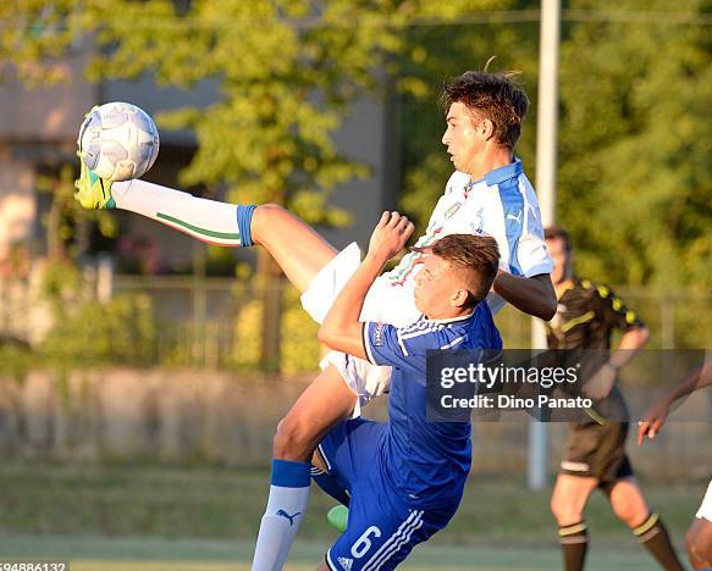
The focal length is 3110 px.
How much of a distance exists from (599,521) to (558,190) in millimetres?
18821

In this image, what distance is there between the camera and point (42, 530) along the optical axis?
92.5 ft

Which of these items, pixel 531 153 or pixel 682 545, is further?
pixel 531 153

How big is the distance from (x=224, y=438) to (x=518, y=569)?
12852mm

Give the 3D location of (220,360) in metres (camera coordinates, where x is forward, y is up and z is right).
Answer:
(37.97, -0.92, -1.65)

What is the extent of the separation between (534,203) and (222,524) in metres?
16.6

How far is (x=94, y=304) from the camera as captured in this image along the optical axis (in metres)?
37.7

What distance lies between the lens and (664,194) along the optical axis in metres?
43.2

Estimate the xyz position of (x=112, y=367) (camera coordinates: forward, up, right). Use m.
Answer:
(37.00, -0.98, -2.89)

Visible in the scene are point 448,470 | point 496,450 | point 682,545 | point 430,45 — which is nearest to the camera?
point 448,470

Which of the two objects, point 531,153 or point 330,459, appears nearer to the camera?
point 330,459

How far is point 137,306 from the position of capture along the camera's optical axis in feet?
124

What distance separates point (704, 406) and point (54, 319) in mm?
7973

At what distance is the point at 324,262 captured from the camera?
1383cm

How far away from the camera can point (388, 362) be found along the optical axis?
40.3ft

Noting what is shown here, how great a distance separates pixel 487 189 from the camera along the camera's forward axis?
1327 centimetres

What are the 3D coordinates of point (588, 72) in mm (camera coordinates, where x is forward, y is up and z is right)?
(46966, 3216, 3502)

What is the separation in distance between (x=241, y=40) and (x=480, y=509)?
30.5 feet

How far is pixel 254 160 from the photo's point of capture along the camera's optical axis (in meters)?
38.7

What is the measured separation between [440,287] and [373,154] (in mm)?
38099

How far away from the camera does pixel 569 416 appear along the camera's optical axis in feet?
52.0

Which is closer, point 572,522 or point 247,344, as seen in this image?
point 572,522

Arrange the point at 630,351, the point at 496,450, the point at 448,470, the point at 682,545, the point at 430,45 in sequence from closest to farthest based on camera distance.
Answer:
the point at 448,470, the point at 630,351, the point at 682,545, the point at 496,450, the point at 430,45
